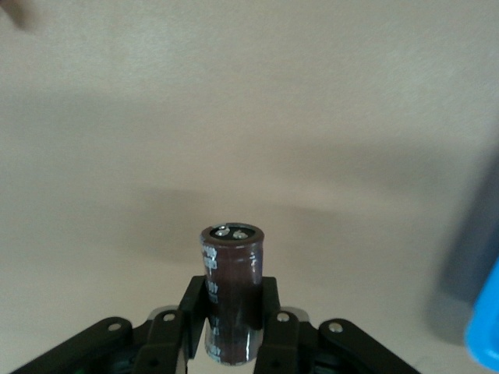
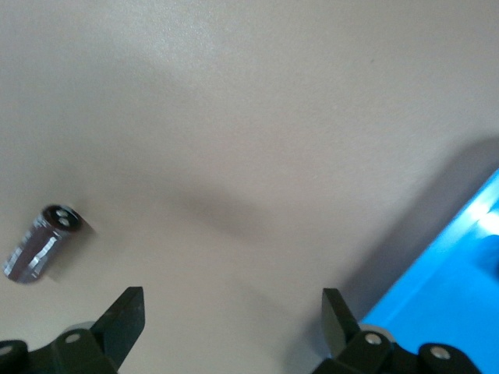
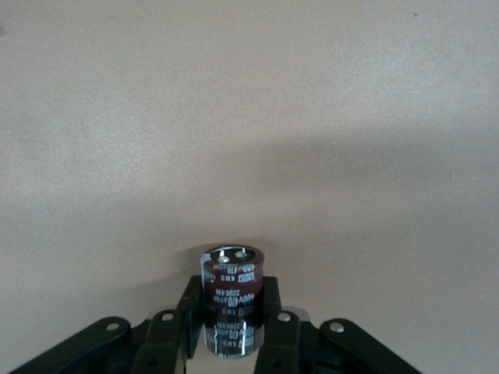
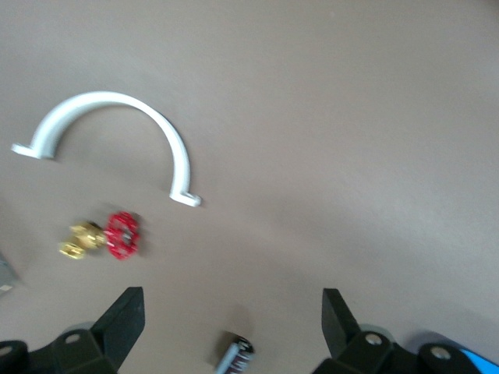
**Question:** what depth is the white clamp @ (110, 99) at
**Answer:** Around 12.6 inches.

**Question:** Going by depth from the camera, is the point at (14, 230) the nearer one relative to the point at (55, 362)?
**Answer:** No

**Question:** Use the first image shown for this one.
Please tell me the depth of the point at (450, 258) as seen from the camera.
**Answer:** Estimated at 9.4 inches.

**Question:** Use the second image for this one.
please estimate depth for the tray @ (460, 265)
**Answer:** Estimated at 9.0 inches.

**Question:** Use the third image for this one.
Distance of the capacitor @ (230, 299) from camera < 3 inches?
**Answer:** No

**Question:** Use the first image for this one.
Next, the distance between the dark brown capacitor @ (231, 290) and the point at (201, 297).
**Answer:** Straight line: 0.9 inches.

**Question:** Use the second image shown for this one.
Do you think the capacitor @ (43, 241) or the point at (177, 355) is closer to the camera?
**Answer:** The capacitor @ (43, 241), I think.

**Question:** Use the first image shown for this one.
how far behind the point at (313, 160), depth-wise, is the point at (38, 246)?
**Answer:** The point at (38, 246) is 1.4 inches farther back.

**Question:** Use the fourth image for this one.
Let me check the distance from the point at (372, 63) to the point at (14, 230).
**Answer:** Close to 17.9 inches.

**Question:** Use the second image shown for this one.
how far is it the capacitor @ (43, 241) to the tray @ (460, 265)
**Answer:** Somewhere around 12.5 inches.

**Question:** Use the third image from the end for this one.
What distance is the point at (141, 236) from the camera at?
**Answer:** Somewhere near 9.7 inches.

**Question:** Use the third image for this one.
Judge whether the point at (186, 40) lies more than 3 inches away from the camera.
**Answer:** Yes

